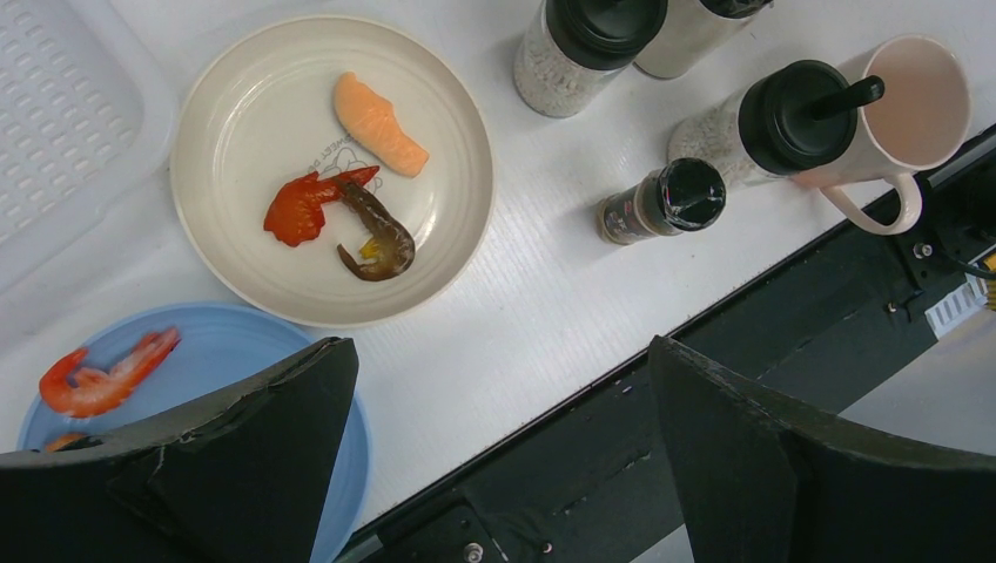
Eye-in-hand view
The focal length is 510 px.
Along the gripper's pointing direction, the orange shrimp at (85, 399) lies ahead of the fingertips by 2.2 inches.
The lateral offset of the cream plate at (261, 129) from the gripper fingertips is 6.2 inches to the left.
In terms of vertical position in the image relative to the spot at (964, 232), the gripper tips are further down.
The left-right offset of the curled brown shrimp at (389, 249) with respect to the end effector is 3.0 inches to the left.
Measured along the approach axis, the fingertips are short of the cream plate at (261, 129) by 8.2 inches.
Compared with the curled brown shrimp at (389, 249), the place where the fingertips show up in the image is lower.
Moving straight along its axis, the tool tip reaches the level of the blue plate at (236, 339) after 4.0 inches.
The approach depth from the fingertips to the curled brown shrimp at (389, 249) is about 6.1 inches.
